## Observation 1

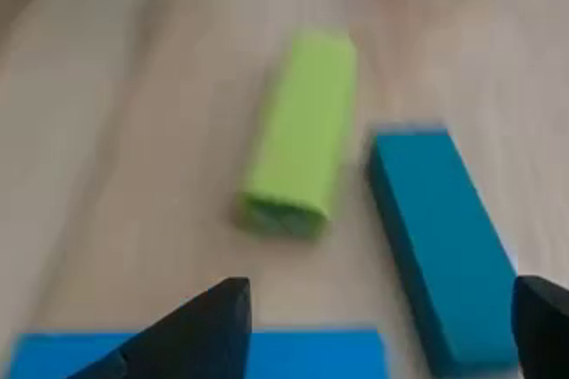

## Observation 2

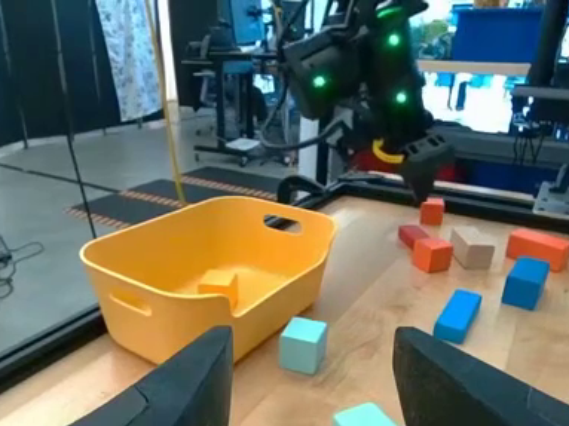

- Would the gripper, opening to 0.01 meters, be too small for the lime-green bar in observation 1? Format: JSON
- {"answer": true}
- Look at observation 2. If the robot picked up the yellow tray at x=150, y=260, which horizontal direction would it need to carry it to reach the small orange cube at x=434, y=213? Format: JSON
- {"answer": "right"}
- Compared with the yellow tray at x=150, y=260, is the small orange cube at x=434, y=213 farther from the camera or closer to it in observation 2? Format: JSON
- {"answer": "farther"}
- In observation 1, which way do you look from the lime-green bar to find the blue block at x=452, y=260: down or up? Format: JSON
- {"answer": "down"}
